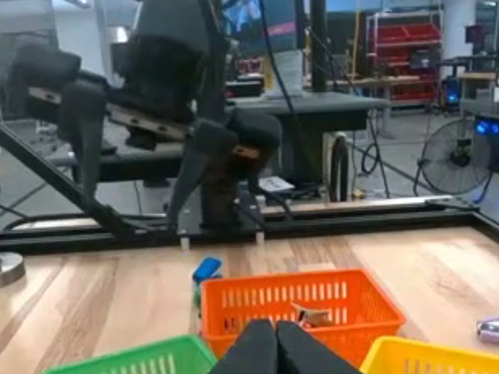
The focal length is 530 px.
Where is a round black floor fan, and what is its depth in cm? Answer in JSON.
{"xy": [456, 170], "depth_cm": 340.9}
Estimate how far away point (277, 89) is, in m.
1.346
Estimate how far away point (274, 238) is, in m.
0.765
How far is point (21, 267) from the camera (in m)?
0.689
